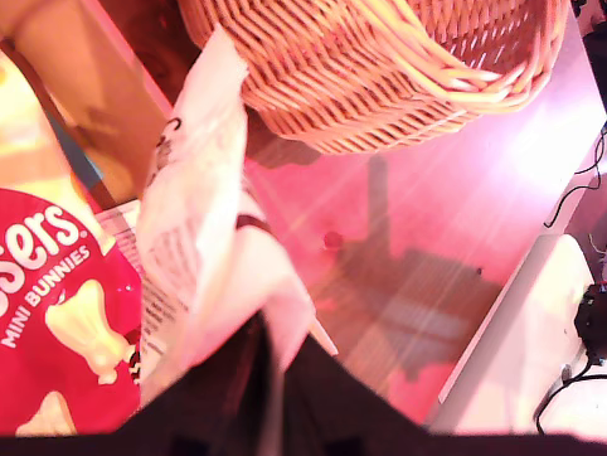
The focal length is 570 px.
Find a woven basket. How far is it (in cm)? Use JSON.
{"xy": [369, 61], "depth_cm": 21.9}
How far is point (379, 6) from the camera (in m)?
0.20
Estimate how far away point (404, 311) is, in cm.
38.6
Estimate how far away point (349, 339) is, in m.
0.35
